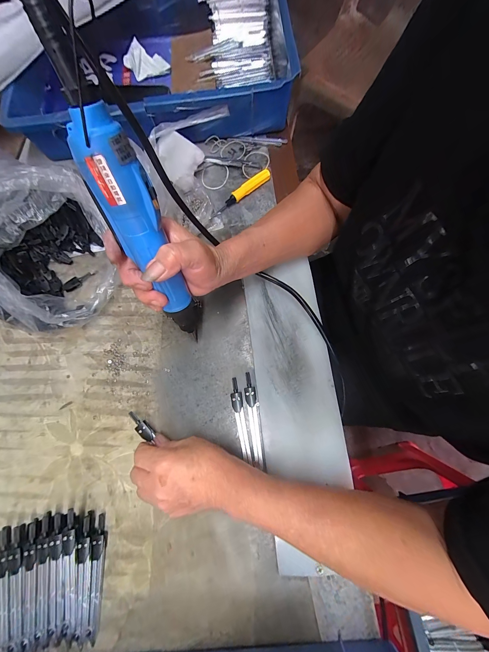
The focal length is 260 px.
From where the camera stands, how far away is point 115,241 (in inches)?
8.40

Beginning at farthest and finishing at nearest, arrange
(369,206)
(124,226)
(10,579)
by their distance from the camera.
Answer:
(10,579)
(369,206)
(124,226)

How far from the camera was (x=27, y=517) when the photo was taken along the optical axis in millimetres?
299

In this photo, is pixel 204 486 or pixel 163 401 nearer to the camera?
pixel 204 486

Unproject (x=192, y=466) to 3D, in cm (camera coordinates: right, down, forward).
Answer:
(-5.0, 13.4, 24.5)

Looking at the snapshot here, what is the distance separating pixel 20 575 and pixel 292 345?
373 millimetres

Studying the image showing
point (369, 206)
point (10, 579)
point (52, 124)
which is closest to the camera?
point (369, 206)

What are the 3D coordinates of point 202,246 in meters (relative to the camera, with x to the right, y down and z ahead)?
(-0.038, -0.071, 0.230)

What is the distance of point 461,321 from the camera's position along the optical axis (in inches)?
7.34

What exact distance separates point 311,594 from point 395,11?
1.298 m

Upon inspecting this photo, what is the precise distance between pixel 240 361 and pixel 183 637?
0.944 feet

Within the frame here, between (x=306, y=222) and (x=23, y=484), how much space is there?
0.458 m

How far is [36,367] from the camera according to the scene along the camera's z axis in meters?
0.347

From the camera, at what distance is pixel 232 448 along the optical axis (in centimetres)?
30.8

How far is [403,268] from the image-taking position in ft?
0.726

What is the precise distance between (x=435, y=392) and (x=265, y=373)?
0.171 m

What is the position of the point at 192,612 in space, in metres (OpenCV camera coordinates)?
(-0.054, 0.299, 0.269)

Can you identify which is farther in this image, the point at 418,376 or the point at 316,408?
the point at 316,408

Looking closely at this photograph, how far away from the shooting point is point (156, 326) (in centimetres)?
35.6

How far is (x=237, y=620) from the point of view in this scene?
26.5cm

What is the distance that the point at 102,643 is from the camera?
26.6cm

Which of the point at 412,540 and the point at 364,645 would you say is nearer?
the point at 412,540

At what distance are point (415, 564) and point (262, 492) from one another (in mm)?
121
